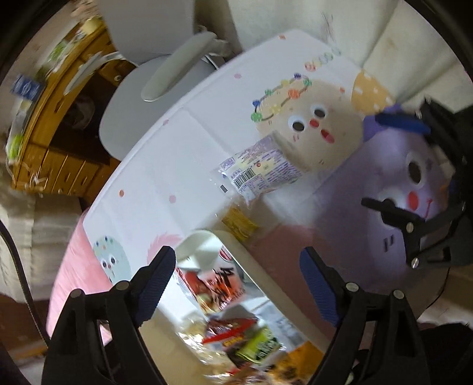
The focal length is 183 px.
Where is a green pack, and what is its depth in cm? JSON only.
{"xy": [260, 346], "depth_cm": 19.6}
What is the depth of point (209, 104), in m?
0.27
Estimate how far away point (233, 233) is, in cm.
23.3
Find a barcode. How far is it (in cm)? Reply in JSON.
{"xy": [243, 178], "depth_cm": 21.4}
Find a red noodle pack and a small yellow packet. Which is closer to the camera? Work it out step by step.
Red noodle pack: pixel (222, 284), depth ~ 18.9 cm
Small yellow packet: pixel (240, 222), depth ~ 23.0 cm
Depths: 18.9 < 23.0
Closer: red noodle pack
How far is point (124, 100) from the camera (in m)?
0.54
